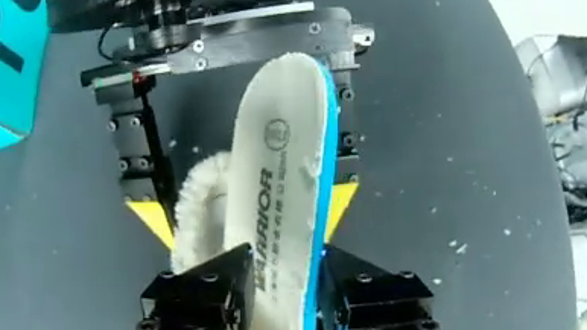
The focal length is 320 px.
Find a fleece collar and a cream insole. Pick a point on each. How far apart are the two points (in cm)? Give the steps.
Fleece collar: pixel (196, 216), depth ~ 14.2 cm
Cream insole: pixel (282, 201), depth ~ 11.6 cm
Difference in the image plane ~ 4.3 cm
Depth difference = 14.2 - 11.6 = 2.6 cm
Distance = sqrt(difference in the image plane**2 + depth difference**2) = sqrt(4.3**2 + 2.6**2) = 5.0 cm
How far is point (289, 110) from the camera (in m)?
0.118
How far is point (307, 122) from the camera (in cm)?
11.1
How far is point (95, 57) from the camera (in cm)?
22.5
